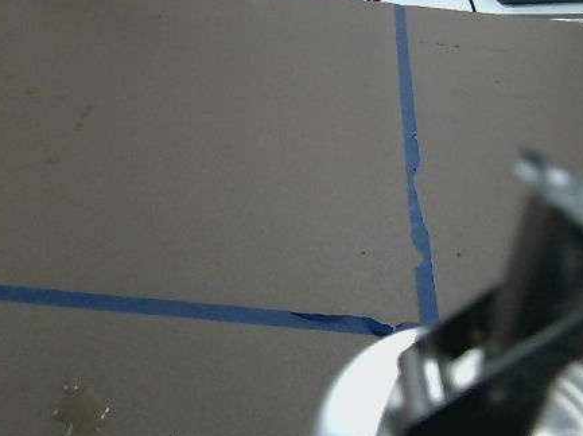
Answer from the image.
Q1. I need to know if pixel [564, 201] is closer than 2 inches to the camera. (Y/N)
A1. N.

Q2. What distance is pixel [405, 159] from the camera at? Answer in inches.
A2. About 16.4 inches.

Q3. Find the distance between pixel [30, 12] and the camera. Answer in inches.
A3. About 21.4 inches.

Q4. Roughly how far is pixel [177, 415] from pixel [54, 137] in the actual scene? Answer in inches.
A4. About 8.8 inches.

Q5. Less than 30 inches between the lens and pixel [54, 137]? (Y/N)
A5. Y.

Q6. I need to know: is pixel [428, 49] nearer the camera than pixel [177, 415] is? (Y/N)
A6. N.

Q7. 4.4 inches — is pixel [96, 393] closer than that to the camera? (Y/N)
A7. N.

